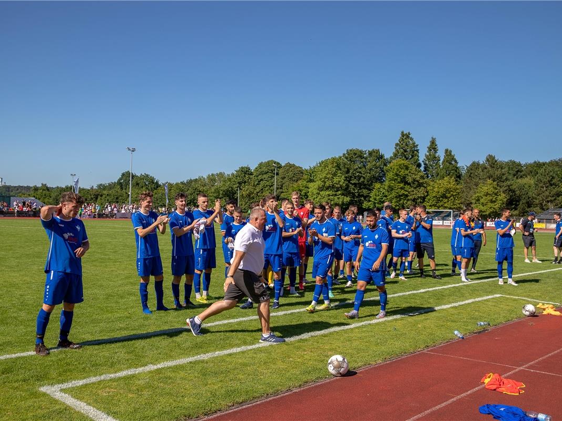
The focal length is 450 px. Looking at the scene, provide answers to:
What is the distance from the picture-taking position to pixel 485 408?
4929 millimetres

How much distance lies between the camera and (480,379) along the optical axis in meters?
5.93

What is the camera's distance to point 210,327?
25.7 ft

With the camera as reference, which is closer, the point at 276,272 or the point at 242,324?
the point at 242,324

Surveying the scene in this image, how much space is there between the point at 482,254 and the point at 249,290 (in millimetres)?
19200

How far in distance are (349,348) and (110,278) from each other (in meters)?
8.39

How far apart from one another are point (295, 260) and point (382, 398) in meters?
5.72

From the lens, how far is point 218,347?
6.74 metres

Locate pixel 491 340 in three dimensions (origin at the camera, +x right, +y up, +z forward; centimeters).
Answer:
(358, -222, 775)

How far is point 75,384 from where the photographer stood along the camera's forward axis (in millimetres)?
5195

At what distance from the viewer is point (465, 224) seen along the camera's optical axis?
47.5ft

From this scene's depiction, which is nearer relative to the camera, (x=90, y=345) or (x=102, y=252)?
(x=90, y=345)

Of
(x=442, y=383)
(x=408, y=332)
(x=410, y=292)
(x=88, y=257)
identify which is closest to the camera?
(x=442, y=383)

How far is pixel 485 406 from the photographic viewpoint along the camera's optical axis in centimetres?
498

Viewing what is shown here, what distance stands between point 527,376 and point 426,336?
6.04 ft

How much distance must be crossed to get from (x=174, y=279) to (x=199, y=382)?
4.18 meters

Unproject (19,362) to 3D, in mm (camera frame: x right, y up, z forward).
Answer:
(-3385, -1966, 5884)

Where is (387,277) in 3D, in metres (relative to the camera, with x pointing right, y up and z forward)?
(3.41, -2.16, 14.59)

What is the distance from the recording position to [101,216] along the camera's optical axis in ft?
208

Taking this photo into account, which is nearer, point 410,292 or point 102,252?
point 410,292

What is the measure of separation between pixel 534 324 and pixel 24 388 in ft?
28.7

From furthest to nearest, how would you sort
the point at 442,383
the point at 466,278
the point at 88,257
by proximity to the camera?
1. the point at 88,257
2. the point at 466,278
3. the point at 442,383

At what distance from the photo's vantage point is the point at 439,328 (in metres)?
8.31
